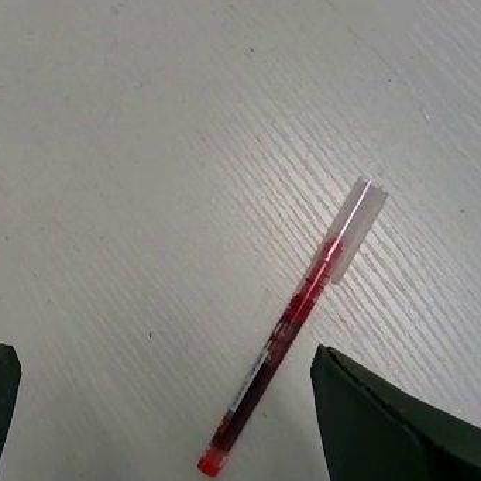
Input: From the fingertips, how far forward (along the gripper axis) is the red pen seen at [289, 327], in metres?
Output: 0.057
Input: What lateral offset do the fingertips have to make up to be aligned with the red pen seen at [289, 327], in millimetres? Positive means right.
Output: +49
